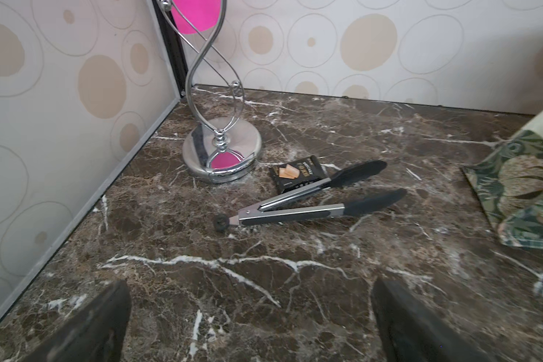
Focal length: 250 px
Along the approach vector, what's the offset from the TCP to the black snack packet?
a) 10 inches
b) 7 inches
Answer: a)
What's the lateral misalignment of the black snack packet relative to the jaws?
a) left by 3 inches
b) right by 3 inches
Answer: b)
